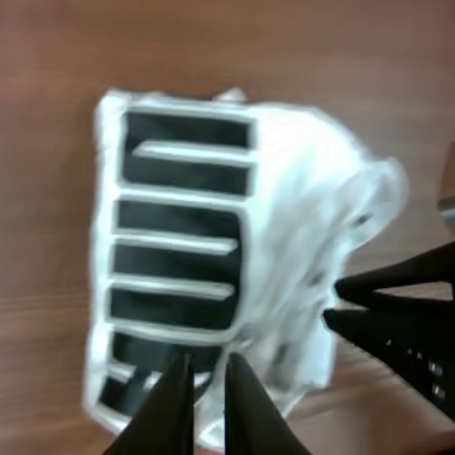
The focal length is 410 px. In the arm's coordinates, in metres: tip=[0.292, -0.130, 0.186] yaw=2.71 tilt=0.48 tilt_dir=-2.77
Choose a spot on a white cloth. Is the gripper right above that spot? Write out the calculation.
White cloth: pixel (258, 166)
Where the gripper would land: (119, 253)
Offset right in the image ≈ 0.086 m
Offset up in the image ≈ 0.053 m
Image right, in the arm's axes = (cos(yaw), sin(yaw)) = (cos(2.71), sin(2.71)) = (-0.908, 0.418)
Image up, in the arm's axes = (-sin(yaw), cos(yaw)) = (-0.418, -0.908)
Move = offset right * image right + offset up * image up = 0.086 * (-0.908, 0.418) + 0.053 * (-0.418, -0.908) = (-0.100, -0.012) m
New position = tip + move = (0.292, -0.130) + (-0.100, -0.012) = (0.192, -0.142) m
Distance to move = sqrt((-0.100)^2 + (-0.012)^2) = 0.101 m
Lined up (within 0.02 m)? 0.101 >= 0.02, so no
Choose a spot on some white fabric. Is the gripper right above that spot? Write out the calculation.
White fabric: pixel (326, 200)
Where the gripper would land: (119, 253)
Offset right in the image ≈ 0.135 m
Offset up in the image ≈ 0.031 m
Image right, in the arm's axes = (cos(yaw), sin(yaw)) = (cos(2.71), sin(2.71)) = (-0.908, 0.418)
Image up, in the arm's axes = (-sin(yaw), cos(yaw)) = (-0.418, -0.908)
Move = offset right * image right + offset up * image up = 0.135 * (-0.908, 0.418) + 0.031 * (-0.418, -0.908) = (-0.136, 0.028) m
New position = tip + move = (0.292, -0.130) + (-0.136, 0.028) = (0.156, -0.102) m
Distance to move = sqrt((-0.136)^2 + 0.028^2) = 0.139 m
Lined up (within 0.02 m)? 0.139 >= 0.02, so no
